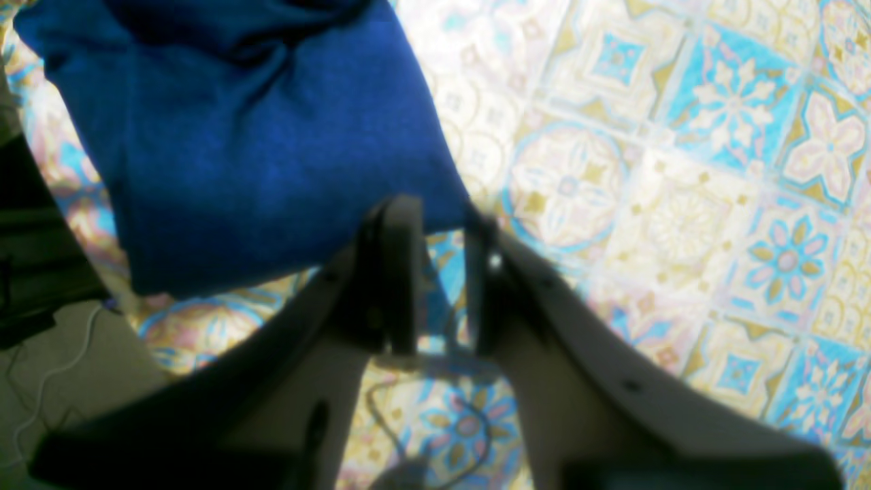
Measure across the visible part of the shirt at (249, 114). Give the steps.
Real size ≈ 17.4 cm
Endpoints: (90, 158), (419, 68)
Size in the image = √((419 - 90)² + (158 - 68)²) = 341 px
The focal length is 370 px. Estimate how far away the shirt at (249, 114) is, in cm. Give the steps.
Depth = focal length × real size / size in the image = 370 × 17.4 / 341 = 18.9 cm
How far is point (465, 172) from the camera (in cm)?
23.8
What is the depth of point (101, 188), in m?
0.21
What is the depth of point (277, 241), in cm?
19.6
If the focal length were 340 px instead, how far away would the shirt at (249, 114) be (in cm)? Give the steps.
Depth = focal length × real size / size in the image = 340 × 17.4 / 341 = 17.3 cm
